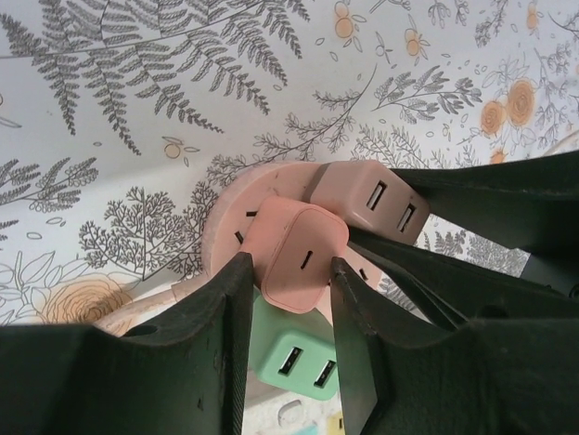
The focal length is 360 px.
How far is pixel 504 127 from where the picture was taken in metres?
0.309

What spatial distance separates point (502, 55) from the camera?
29.1 centimetres

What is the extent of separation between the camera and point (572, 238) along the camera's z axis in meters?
0.126

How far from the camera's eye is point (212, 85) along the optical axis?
185 millimetres

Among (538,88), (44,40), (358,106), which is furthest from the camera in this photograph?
(538,88)

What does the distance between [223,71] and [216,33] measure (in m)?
0.018

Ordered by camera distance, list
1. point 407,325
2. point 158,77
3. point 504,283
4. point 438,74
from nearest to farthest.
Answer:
point 407,325 → point 504,283 → point 158,77 → point 438,74

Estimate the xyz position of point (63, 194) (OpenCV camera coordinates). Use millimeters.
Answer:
(-102, -10, 162)

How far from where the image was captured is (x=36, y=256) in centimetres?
16.1

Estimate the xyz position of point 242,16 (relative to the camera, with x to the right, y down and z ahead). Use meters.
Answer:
(-0.024, -0.104, 0.186)

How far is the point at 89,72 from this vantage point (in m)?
0.158

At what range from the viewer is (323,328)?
154 millimetres

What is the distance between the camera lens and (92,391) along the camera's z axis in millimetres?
38

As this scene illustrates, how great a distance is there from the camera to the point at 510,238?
0.489 ft

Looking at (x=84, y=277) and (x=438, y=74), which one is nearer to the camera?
(x=84, y=277)

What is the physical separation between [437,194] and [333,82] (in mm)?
107

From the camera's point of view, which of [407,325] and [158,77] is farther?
[158,77]

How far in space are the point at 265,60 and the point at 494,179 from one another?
5.15 inches

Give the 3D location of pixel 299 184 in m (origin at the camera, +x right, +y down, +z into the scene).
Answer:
(0.005, -0.016, 0.182)

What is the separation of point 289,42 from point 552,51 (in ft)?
0.884

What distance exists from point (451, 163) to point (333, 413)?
20.1 centimetres

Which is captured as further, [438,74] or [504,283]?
[438,74]

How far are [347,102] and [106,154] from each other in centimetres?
14.2
